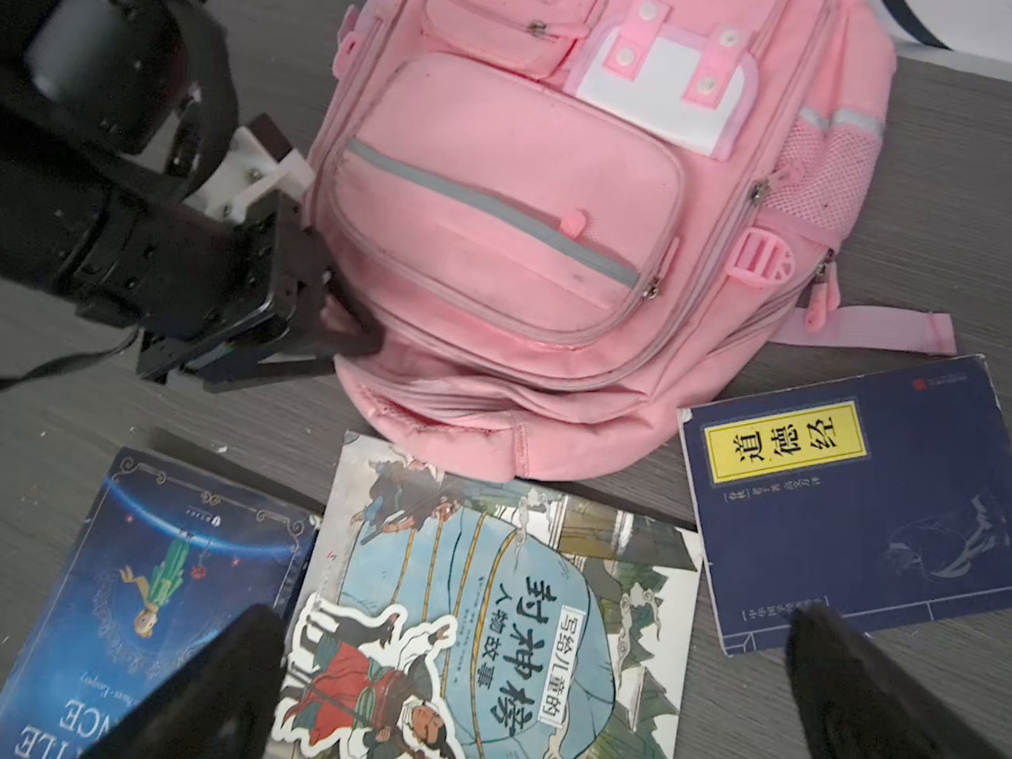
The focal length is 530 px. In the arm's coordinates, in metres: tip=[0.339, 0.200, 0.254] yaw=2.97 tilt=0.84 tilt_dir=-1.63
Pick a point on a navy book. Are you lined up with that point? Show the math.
Navy book: pixel (872, 505)
Spot straight below the gripper: (609, 572)
Offset right in the picture: about 0.147 m
Offset up in the picture: about 0.035 m
Picture right, in the arm's axes = (cos(yaw), sin(yaw)) = (cos(2.97), sin(2.97)) = (-0.985, 0.171)
Picture up, in the arm's axes = (-sin(yaw), cos(yaw)) = (-0.171, -0.985)
Move = offset right * picture right + offset up * picture up = 0.147 * (-0.985, 0.171) + 0.035 * (-0.171, -0.985) = (-0.151, -0.009) m
New position = tip + move = (0.339, 0.200) + (-0.151, -0.009) = (0.188, 0.191) m
Length of the move = sqrt((-0.151)^2 + (-0.009)^2) = 0.151 m
Lined up (within 0.02 m)? 0.151 >= 0.02, so no
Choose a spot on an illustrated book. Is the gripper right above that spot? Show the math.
Illustrated book: pixel (498, 569)
Spot straight below the gripper: (609, 572)
Offset right in the picture: about -0.067 m
Offset up in the picture: about 0.001 m
Picture right, in the arm's axes = (cos(yaw), sin(yaw)) = (cos(2.97), sin(2.97)) = (-0.985, 0.171)
Picture up, in the arm's axes = (-sin(yaw), cos(yaw)) = (-0.171, -0.985)
Move = offset right * picture right + offset up * picture up = -0.067 * (-0.985, 0.171) + 0.001 * (-0.171, -0.985) = (0.066, -0.012) m
New position = tip + move = (0.339, 0.200) + (0.066, -0.012) = (0.405, 0.188) m
Length of the move = sqrt(0.066^2 + (-0.012)^2) = 0.067 m
Lined up (within 0.02 m)? 0.067 >= 0.02, so no
